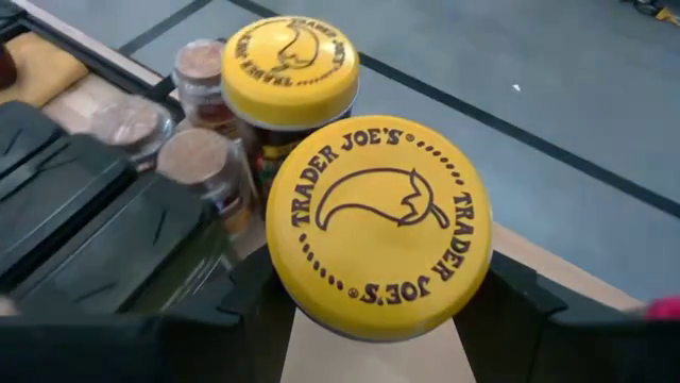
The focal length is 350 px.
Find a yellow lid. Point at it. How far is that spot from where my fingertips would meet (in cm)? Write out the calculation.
Where the fingertips would meet: at (373, 250), depth ≈ 10.9 cm
Yellow lid: at (378, 211), depth ≈ 7.3 cm
Ahead = object depth - fingertip depth = 7.3 - 10.9 = -3.6 cm
Right of the fingertips ≈ -0.2 cm
Down from the fingertips ≈ -1.4 cm
Straight-line distance = sqrt(ahead^2 + right^2 + down^2) = sqrt((-3.6)^2 + (-0.2)^2 + (-1.4)^2) = 3.9 cm
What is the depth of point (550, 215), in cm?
124.6
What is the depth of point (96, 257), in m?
0.105
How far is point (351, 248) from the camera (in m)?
0.070
